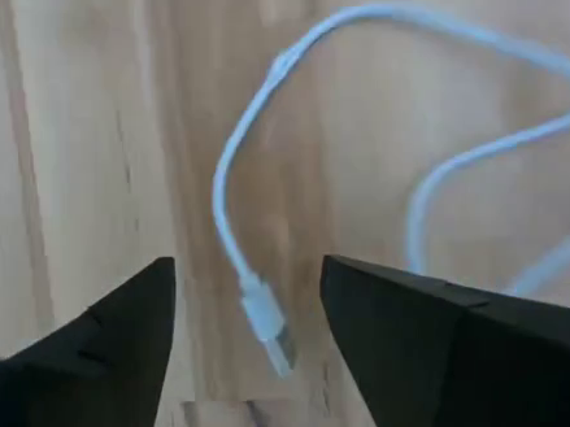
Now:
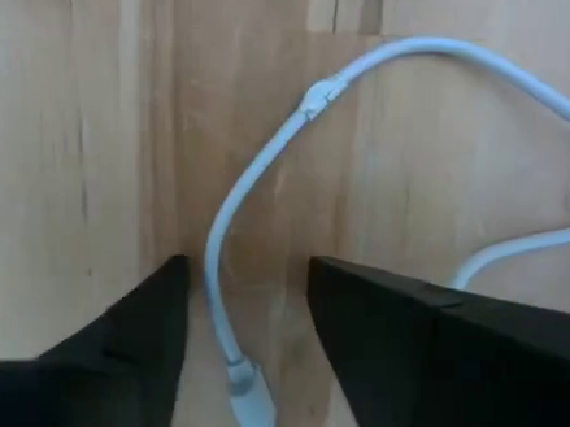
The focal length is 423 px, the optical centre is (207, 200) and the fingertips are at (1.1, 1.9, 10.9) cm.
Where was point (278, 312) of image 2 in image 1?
[284, 240]
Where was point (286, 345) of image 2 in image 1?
[296, 269]
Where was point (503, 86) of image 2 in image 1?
[422, 34]
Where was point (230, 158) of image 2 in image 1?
[225, 126]
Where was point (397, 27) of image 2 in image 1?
[330, 6]
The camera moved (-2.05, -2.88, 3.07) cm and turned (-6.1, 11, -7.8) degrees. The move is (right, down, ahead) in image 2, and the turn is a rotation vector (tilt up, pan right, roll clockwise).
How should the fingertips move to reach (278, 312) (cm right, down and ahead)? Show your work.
Match in image 1: (284, 240)
Lens distortion: small
With the camera's turn undone = (284, 240) rotated by (6.1, -11, 7.8) degrees = (199, 199)
Disparity in y = 199 - 312 = -113 px
Pixels from centre = 199 - 200 = -1 px
Depth = (focal length * move down - pixels from centre * move ahead) / disparity = (423 * (-2.88) - (-1) * 3.07) / (-113) = (-1218.24 - (-3.07)) / (-113) = -1215.17 / (-113) = 10.8 cm
Right of the camera = (x - centre x) * depth / focal length = (278 - 207) * 10.8 / 423 = 1.8 cm
Down from the camera = (y - centre y) * depth / focal length = (312 - 200) * 10.8 / 423 = 2.9 cm
From the fingertips = (right, down, depth) - fingertips = (1.8, 2.9, 10.8) - (1.1, 1.9, 10.9) = (0.7, 1.0, -0.1) cm
Between the fingers? yes
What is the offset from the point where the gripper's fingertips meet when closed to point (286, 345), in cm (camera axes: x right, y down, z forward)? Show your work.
Match in image 1: (296, 269)
Lens distortion: small
With the camera's turn undone = (296, 269) rotated by (6.1, -11, 7.8) degrees = (206, 228)
Disparity in y = 228 - 345 = -117 px
Pixels from centre = 228 - 200 = 28 px
Depth = (focal length * move down - pixels from centre * move ahead) / disparity = (423 * (-2.88) - 28 * 3.07) / (-117) = (-1218.24 - 85.96) / (-117) = -1304.2 / (-117) = 11.1 cm
Right of the camera = (x - centre x) * depth / focal length = (286 - 207) * 11.1 / 423 = 2.1 cm
Down from the camera = (y - centre y) * depth / focal length = (345 - 200) * 11.1 / 423 = 3.8 cm
From the fingertips = (right, down, depth) - fingertips = (2.1, 3.8, 11.1) - (1.1, 1.9, 10.9) = (1.0, 1.9, 0.2) cm
Between the fingers? no
